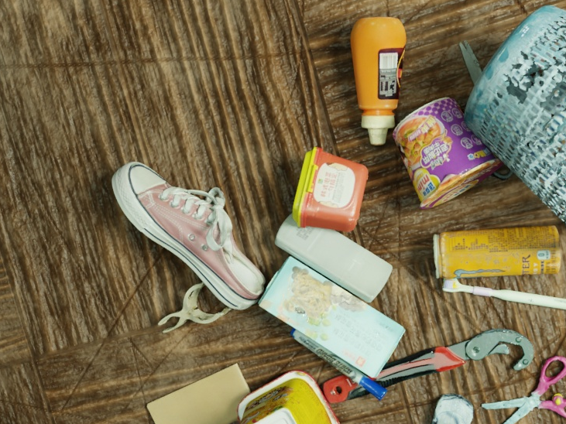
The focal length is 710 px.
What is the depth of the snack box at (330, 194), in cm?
86.7
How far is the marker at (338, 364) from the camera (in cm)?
91.3
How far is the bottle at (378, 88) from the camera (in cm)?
85.8
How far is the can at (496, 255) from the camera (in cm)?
85.4
